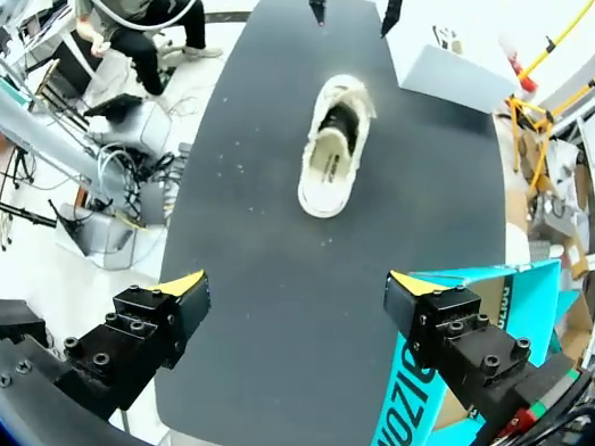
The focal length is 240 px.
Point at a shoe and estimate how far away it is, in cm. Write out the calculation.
Location: (345, 110)
Opposite edges: (309, 138), (361, 155)
Apparent size = √((361 − 309)² + (155 − 138)²) = 55 px
Actual size ≈ 7.9 cm
Depth = focal length × actual size / apparent size = 240 × 7.9 / 55 = 34.5 cm
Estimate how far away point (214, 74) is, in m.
1.291
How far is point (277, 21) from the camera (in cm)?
50.4
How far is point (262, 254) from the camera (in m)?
0.356
